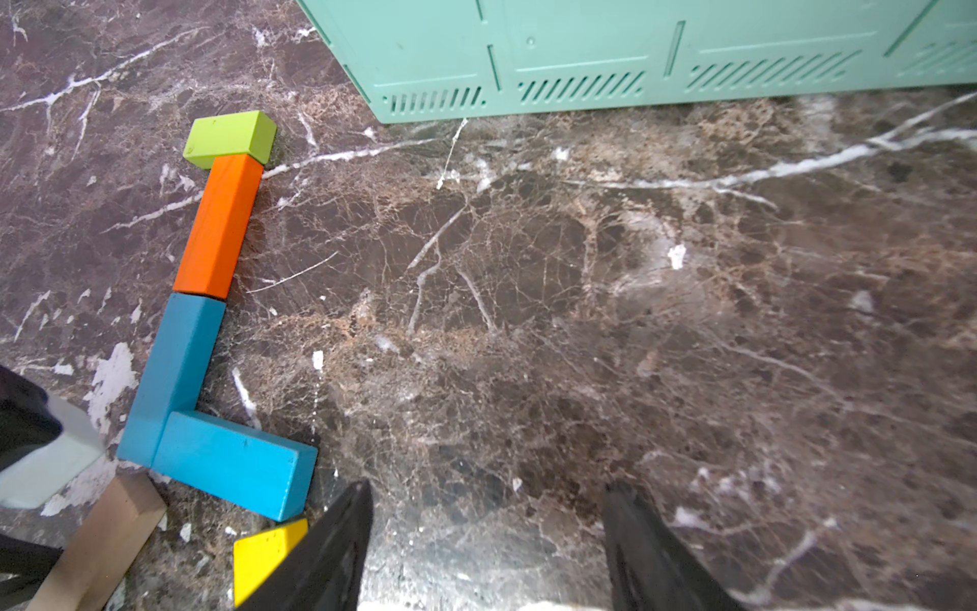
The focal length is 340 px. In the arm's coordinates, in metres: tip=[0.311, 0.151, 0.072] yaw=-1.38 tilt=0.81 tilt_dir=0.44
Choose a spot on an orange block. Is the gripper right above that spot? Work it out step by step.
Orange block: pixel (218, 224)
Where the gripper would land: (521, 474)
Offset right in the picture: about -0.183 m
Offset up in the picture: about 0.129 m
Picture right, in the arm's axes = (cos(yaw), sin(yaw)) = (cos(-1.38), sin(-1.38)) = (0.190, -0.982)
Picture up, in the arm's axes = (-sin(yaw), cos(yaw)) = (0.982, 0.190)
Move = offset right * picture right + offset up * picture up = -0.183 * (0.190, -0.982) + 0.129 * (0.982, 0.190) = (0.092, 0.204) m
New position = tip + move = (0.311, 0.151) + (0.092, 0.204) = (0.403, 0.355) m
Distance to move = sqrt(0.092^2 + 0.204^2) = 0.224 m
Lined up (within 0.02 m)? 0.224 >= 0.02, so no
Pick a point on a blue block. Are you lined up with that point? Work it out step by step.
Blue block: pixel (179, 359)
Where the gripper would land: (521, 474)
Offset right in the picture: about -0.191 m
Offset up in the picture: about 0.051 m
Picture right, in the arm's axes = (cos(yaw), sin(yaw)) = (cos(-1.38), sin(-1.38)) = (0.190, -0.982)
Picture up, in the arm's axes = (-sin(yaw), cos(yaw)) = (0.982, 0.190)
Move = offset right * picture right + offset up * picture up = -0.191 * (0.190, -0.982) + 0.051 * (0.982, 0.190) = (0.014, 0.197) m
New position = tip + move = (0.311, 0.151) + (0.014, 0.197) = (0.325, 0.348) m
Distance to move = sqrt(0.014^2 + 0.197^2) = 0.197 m
Lined up (within 0.02 m)? 0.197 >= 0.02, so no
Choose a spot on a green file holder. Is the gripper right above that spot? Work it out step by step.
Green file holder: pixel (634, 52)
Where the gripper would land: (521, 474)
Offset right in the picture: about 0.061 m
Offset up in the picture: about 0.165 m
Picture right, in the arm's axes = (cos(yaw), sin(yaw)) = (cos(-1.38), sin(-1.38)) = (0.190, -0.982)
Picture up, in the arm's axes = (-sin(yaw), cos(yaw)) = (0.982, 0.190)
Move = offset right * picture right + offset up * picture up = 0.061 * (0.190, -0.982) + 0.165 * (0.982, 0.190) = (0.174, -0.029) m
New position = tip + move = (0.311, 0.151) + (0.174, -0.029) = (0.485, 0.122) m
Distance to move = sqrt(0.174^2 + (-0.029)^2) = 0.176 m
Lined up (within 0.02 m)? 0.176 >= 0.02, so no
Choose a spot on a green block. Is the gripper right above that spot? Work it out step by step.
Green block: pixel (229, 139)
Where the gripper would land: (521, 474)
Offset right in the picture: about -0.188 m
Offset up in the picture: about 0.189 m
Picture right, in the arm's axes = (cos(yaw), sin(yaw)) = (cos(-1.38), sin(-1.38)) = (0.190, -0.982)
Picture up, in the arm's axes = (-sin(yaw), cos(yaw)) = (0.982, 0.190)
Move = offset right * picture right + offset up * picture up = -0.188 * (0.190, -0.982) + 0.189 * (0.982, 0.190) = (0.150, 0.221) m
New position = tip + move = (0.311, 0.151) + (0.150, 0.221) = (0.461, 0.372) m
Distance to move = sqrt(0.150^2 + 0.221^2) = 0.267 m
Lined up (within 0.02 m)? 0.267 >= 0.02, so no
